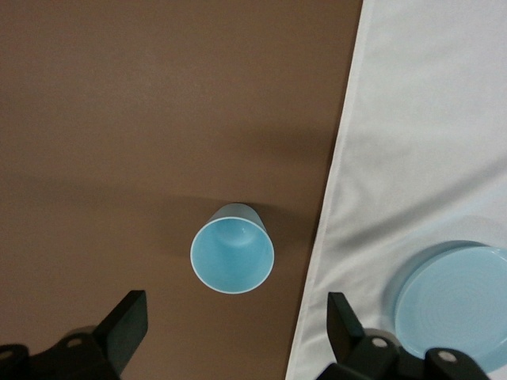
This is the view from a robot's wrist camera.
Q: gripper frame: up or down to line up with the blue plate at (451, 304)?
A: down
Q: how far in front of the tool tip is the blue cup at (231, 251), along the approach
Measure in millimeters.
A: 196 millimeters
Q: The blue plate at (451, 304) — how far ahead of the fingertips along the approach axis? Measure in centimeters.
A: 21.5 centimeters
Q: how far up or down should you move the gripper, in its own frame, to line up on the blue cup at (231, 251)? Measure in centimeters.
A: down by 2.3 centimeters
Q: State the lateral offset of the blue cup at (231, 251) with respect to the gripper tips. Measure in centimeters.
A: left by 1.9 centimeters
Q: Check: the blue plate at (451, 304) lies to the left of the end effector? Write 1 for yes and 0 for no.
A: 0
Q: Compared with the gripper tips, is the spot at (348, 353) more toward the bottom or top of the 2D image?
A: bottom
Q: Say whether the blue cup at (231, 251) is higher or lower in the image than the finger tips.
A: higher
